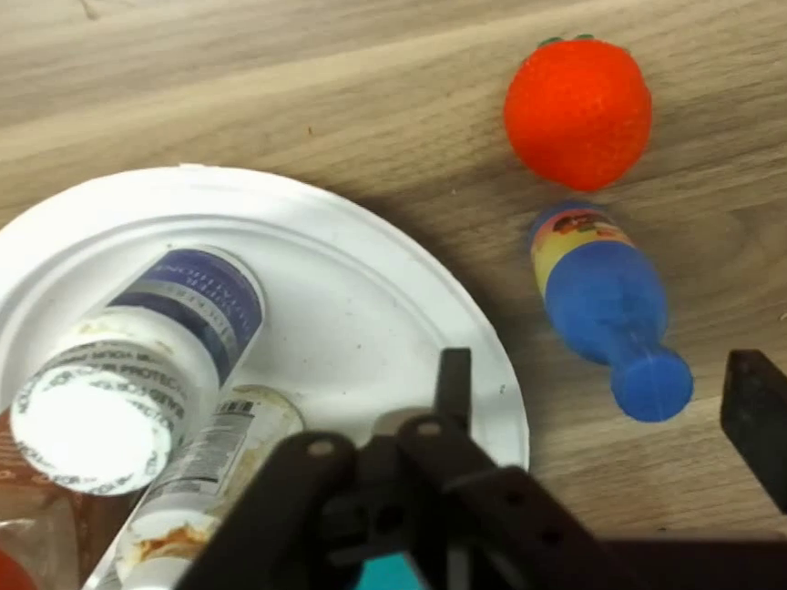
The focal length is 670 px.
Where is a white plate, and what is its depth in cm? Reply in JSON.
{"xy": [349, 289], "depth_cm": 24.4}
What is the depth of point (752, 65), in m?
0.225
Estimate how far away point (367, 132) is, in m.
0.228
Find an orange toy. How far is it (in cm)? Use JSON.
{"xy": [577, 116], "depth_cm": 18.7}
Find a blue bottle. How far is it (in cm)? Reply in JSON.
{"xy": [609, 300], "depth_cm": 16.8}
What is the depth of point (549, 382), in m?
0.266
